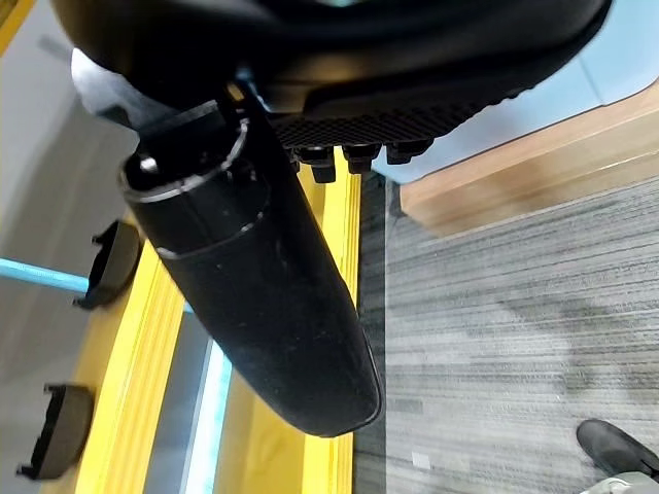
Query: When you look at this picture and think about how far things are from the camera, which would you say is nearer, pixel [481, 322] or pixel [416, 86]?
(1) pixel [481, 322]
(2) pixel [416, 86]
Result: 2
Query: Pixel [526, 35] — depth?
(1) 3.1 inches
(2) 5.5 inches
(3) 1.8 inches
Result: 3
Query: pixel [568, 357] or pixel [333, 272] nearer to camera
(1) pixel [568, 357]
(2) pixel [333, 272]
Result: 2
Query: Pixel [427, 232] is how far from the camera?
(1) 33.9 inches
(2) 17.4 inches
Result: 1
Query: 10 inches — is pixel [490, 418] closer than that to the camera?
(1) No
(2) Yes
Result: 1
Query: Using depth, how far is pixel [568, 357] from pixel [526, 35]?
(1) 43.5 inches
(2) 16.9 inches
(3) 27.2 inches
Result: 3
